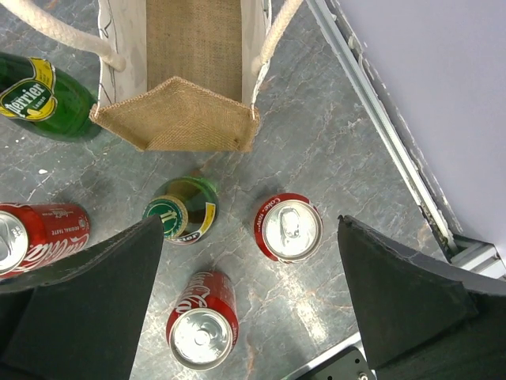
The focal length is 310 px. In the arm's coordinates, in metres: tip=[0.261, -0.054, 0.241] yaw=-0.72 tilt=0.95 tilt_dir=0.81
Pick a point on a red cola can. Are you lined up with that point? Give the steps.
Red cola can: pixel (39, 233)
Spot straight below the gripper: (238, 215)
Error right in the image ≈ -0.175 m
Error up in the image ≈ -0.015 m
Image right, in the arm's axes = (cos(yaw), sin(yaw)) = (cos(-0.72), sin(-0.72)) = (0.752, -0.659)
Image up, in the arm's axes = (-sin(yaw), cos(yaw)) = (0.659, 0.752)
Move = error right × image right + error up × image up = -0.175 × (0.752, -0.659) + (-0.015) × (0.659, 0.752) = (-0.141, 0.104) m
New position = tip + move = (0.261, -0.054) + (-0.141, 0.104) = (0.120, 0.050) m
Distance to move = √((-0.141)² + 0.104²) = 0.175 m
Lined up (within 0.02 m)? 0.175 ≥ 0.02, so no
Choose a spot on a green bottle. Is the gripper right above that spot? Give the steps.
Green bottle: pixel (43, 99)
Spot straight below the gripper: (238, 215)
Error right in the image ≈ -0.167 m
Error up in the image ≈ 0.100 m
Image right, in the arm's axes = (cos(yaw), sin(yaw)) = (cos(-0.72), sin(-0.72)) = (0.752, -0.659)
Image up, in the arm's axes = (-sin(yaw), cos(yaw)) = (0.659, 0.752)
Move = error right × image right + error up × image up = -0.167 × (0.752, -0.659) + 0.100 × (0.659, 0.752) = (-0.060, 0.185) m
New position = tip + move = (0.261, -0.054) + (-0.060, 0.185) = (0.201, 0.131) m
Distance to move = √((-0.060)² + 0.185²) = 0.194 m
Lined up (within 0.02 m)? 0.194 ≥ 0.02, so no
